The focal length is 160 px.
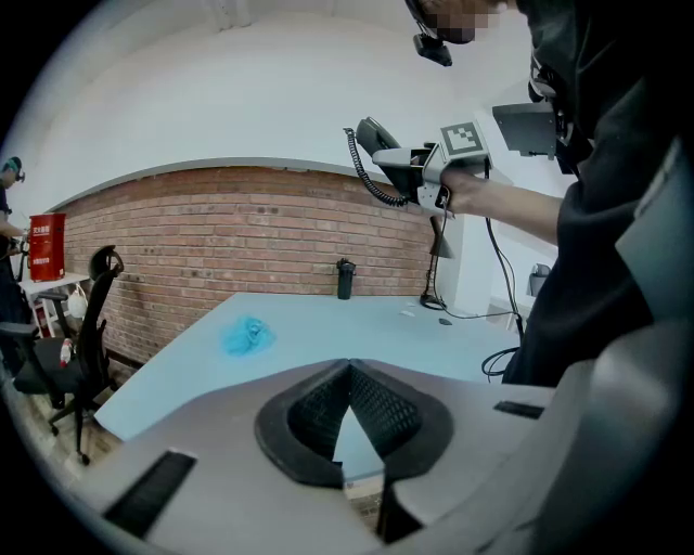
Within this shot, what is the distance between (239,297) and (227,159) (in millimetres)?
669

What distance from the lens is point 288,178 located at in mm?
760

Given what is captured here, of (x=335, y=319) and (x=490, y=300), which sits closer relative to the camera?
(x=335, y=319)

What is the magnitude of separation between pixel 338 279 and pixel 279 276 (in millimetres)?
319

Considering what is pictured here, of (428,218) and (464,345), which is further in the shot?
(428,218)

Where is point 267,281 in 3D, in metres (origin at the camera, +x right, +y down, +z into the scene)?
(-0.425, 0.027, 0.822)

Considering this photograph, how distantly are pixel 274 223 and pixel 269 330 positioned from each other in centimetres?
56.1

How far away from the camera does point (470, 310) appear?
37.12 inches

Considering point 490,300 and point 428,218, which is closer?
point 428,218

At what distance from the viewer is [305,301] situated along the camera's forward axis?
771mm

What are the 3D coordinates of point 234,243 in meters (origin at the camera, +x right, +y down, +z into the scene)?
(-0.585, -0.172, 0.749)

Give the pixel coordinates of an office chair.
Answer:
(81, 337)

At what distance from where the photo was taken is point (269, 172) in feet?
2.39

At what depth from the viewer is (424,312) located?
0.74 meters

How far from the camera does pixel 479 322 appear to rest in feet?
2.06

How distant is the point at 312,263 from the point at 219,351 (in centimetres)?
61.4

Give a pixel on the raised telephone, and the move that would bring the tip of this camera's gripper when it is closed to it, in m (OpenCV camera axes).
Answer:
(380,152), offset (0.050, -0.272, 0.135)

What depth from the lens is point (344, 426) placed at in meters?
0.21

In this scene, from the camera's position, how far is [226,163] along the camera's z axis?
23.54 inches
